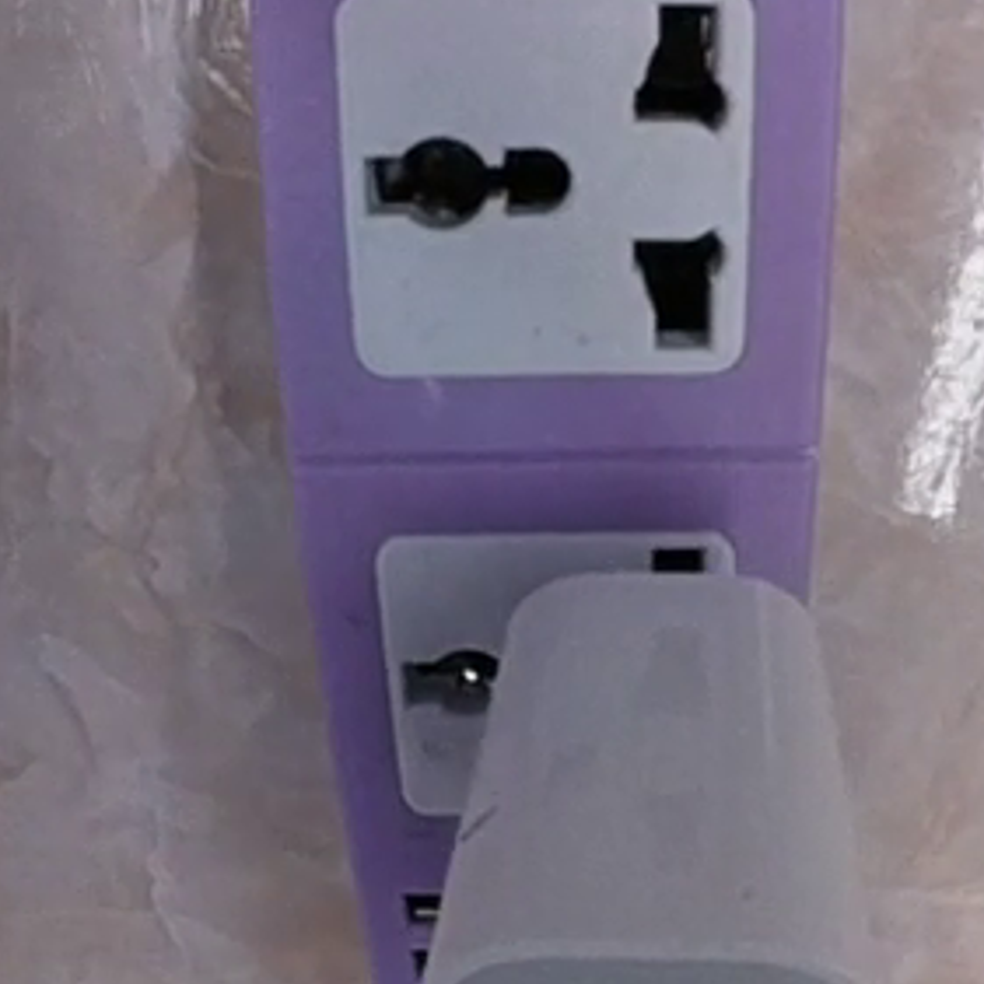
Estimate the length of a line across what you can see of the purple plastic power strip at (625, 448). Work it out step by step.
Actual size ≈ 4.6 cm
Endpoints: (292, 448), (814, 448)
Size in the image = 814 - 292 = 522 px
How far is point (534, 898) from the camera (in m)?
0.07
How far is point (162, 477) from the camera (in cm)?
14.4
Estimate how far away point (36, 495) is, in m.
0.14
